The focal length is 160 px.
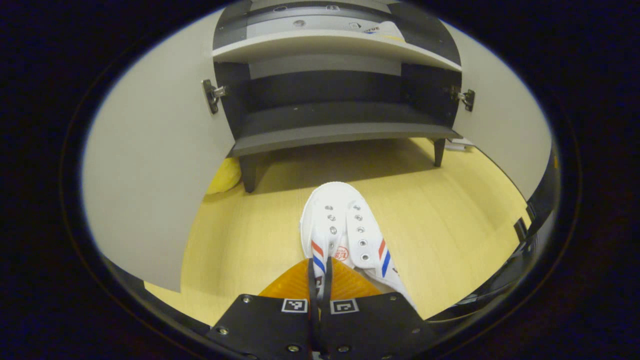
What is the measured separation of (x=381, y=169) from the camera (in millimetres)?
309

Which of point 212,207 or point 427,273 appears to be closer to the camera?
point 427,273

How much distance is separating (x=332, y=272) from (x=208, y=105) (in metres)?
0.212

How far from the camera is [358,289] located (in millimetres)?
76

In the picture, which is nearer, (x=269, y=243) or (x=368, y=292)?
(x=368, y=292)

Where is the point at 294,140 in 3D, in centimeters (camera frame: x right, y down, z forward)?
(-3.2, -5.7, 18.7)

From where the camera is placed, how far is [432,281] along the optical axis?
5.40 inches

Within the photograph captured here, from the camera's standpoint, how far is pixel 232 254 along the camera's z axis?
192 mm

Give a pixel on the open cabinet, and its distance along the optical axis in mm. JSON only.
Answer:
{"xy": [345, 130], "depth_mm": 199}

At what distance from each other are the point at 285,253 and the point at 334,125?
0.217 meters

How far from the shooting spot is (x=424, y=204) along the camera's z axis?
0.237m

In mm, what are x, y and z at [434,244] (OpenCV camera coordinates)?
(175, 110, 182)

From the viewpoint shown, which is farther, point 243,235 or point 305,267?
point 243,235

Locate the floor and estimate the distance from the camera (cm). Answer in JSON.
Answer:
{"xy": [440, 215], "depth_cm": 21.5}

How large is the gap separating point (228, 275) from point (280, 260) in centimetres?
8.9

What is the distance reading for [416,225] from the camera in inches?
8.30

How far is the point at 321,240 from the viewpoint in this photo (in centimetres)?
13.2

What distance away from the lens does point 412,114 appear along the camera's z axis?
270 mm

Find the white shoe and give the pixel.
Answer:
(345, 225)

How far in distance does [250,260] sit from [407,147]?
17.26 inches
